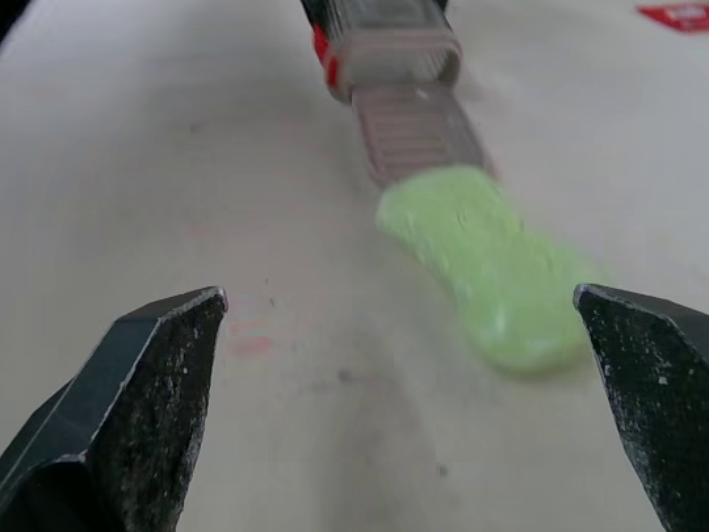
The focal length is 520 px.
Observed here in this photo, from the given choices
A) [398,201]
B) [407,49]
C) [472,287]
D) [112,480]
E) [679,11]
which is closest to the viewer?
[112,480]

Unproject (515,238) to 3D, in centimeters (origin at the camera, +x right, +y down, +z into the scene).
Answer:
(5.4, -0.9, 17.3)

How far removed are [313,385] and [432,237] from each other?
0.063m

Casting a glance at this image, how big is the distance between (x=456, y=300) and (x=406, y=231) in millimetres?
32

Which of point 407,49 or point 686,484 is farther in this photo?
point 407,49

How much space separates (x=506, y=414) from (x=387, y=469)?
0.040 m

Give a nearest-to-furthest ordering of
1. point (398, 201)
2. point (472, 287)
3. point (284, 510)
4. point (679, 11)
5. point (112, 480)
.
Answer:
point (112, 480) < point (284, 510) < point (472, 287) < point (398, 201) < point (679, 11)

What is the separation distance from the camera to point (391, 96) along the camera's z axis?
25.6 cm

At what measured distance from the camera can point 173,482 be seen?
75 mm

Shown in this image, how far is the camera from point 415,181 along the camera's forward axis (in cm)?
19.5

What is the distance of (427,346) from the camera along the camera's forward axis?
17.3 centimetres

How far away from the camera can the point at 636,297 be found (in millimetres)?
88

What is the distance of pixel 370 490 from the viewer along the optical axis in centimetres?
13.5

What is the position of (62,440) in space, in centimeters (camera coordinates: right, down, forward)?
(-3.3, 2.0, 5.7)

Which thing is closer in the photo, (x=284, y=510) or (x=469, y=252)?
(x=284, y=510)

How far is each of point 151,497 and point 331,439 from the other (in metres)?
0.083

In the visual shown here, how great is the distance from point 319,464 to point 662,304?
0.096 meters

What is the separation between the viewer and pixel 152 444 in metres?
0.069

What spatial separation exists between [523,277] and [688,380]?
0.091 meters

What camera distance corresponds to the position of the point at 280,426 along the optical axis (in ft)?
0.488

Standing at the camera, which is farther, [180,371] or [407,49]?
[407,49]

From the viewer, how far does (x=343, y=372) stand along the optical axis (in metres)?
0.164

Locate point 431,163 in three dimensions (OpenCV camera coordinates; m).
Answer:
(0.033, -0.045, 0.225)
